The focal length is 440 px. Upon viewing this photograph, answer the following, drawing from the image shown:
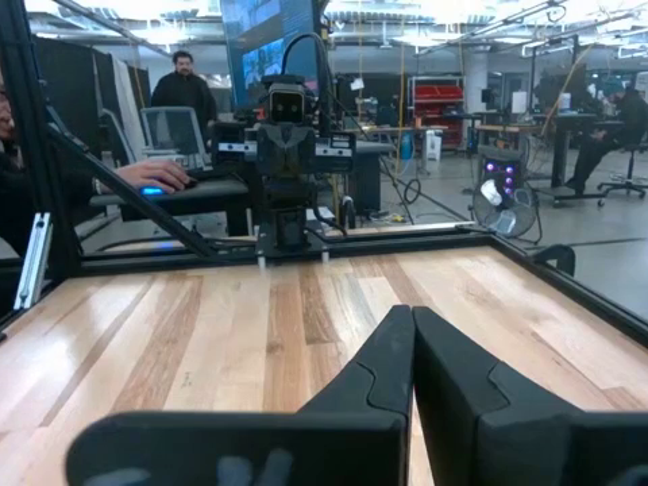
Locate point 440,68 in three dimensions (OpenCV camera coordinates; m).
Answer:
(1.227, -1.833, 4.521)

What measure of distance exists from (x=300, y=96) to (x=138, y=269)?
1.333ft

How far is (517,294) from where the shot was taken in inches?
23.33

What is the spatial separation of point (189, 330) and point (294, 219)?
27.8 centimetres

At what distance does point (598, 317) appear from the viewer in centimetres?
51.8

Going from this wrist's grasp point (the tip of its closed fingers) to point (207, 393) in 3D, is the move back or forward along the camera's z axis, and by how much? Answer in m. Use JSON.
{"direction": "forward", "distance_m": 0.318}

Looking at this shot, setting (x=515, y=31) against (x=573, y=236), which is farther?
(x=515, y=31)

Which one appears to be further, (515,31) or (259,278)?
(515,31)

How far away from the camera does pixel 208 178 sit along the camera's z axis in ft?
4.04

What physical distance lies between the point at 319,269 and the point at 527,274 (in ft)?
1.09

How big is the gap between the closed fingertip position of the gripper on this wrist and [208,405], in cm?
34.9

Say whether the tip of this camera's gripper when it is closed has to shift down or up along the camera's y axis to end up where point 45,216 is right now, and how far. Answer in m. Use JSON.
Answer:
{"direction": "up", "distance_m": 0.059}

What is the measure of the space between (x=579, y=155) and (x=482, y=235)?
4464 millimetres

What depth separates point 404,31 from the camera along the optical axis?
435.8cm

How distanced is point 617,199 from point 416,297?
5288 millimetres

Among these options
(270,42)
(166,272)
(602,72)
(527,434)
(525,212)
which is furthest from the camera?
(602,72)

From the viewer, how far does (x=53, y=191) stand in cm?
70.6

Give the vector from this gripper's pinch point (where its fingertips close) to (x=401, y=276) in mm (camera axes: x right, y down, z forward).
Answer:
(102, 33, 580)

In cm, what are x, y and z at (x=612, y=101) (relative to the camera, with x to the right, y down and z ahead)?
(306.0, -150.3, 437.6)

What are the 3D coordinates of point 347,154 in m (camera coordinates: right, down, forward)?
(0.033, -0.119, 0.593)

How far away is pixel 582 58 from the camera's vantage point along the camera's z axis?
14.262ft

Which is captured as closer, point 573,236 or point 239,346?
point 239,346

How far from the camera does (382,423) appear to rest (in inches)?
1.41

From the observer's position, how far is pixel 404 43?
4.32 m

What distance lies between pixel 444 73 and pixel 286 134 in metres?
4.45

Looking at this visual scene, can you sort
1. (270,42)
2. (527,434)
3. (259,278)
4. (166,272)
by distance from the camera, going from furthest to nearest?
1. (270,42)
2. (166,272)
3. (259,278)
4. (527,434)

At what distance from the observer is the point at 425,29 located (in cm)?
438.4
